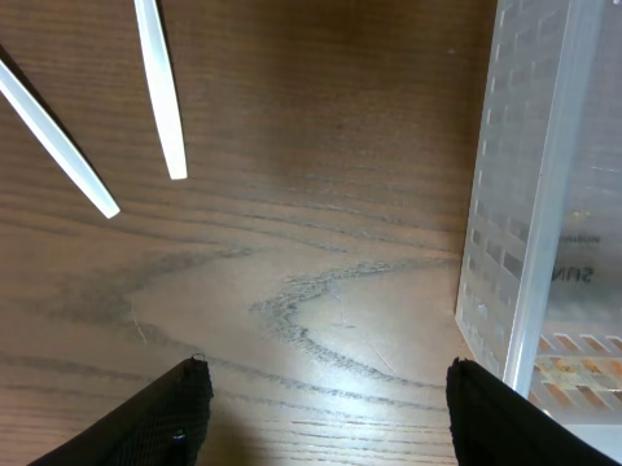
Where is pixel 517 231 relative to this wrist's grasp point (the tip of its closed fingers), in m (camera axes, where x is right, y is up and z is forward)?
(0.068, 0.035, 0.046)

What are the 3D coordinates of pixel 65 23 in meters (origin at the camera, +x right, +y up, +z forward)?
(-0.108, 0.093, 0.188)

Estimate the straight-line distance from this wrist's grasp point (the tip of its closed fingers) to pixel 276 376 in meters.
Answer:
0.141

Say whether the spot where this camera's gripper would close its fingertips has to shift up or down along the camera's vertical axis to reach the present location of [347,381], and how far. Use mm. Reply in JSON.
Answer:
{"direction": "down", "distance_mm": 47}

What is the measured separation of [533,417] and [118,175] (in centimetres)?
19.6

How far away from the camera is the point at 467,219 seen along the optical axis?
20.6 cm

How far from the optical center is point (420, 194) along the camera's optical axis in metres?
0.204

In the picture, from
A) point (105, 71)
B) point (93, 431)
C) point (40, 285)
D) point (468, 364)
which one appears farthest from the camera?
point (40, 285)

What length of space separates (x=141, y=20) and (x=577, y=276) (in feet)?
0.797

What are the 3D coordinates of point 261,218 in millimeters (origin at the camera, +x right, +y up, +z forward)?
(-24, 7, 207)

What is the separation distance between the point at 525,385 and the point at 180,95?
0.596 feet

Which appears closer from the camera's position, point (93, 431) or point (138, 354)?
point (93, 431)

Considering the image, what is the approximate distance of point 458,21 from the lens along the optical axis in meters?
0.185

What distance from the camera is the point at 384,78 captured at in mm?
191

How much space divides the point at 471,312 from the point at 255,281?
0.106 metres

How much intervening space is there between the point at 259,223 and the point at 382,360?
0.099 m

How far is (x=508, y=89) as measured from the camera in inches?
6.69

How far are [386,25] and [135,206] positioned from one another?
14.5 cm

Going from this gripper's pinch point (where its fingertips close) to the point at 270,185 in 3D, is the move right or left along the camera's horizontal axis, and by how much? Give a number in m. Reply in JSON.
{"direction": "left", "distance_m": 0.022}

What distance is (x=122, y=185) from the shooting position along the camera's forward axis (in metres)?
0.205

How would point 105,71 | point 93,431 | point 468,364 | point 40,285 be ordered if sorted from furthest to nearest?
point 40,285
point 105,71
point 468,364
point 93,431

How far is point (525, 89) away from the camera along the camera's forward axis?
0.493ft

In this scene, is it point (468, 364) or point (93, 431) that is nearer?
point (93, 431)

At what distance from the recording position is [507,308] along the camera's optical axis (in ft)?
0.462

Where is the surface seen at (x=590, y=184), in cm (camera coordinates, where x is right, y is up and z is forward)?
(13.7, 2.4, 20.0)

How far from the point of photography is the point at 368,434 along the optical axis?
0.773 feet

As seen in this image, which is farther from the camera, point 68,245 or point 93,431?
point 68,245
